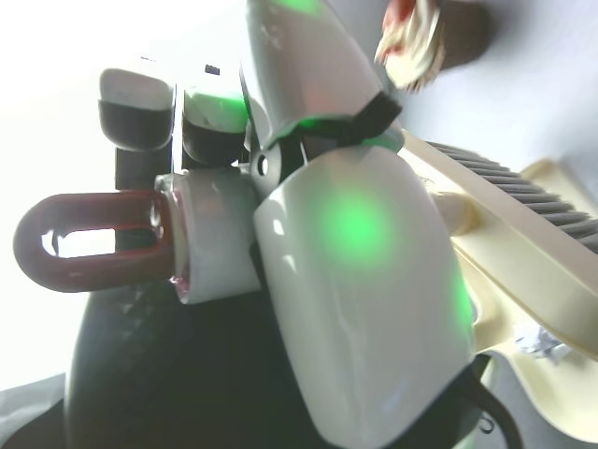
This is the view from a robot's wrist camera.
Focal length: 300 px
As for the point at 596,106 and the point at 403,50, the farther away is the point at 403,50.
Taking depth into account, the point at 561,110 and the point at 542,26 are 55mm apart.
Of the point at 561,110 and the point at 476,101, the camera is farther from the point at 476,101.
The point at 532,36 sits 182mm from the camera.
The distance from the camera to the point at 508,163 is 224mm.
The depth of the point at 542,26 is 175mm.
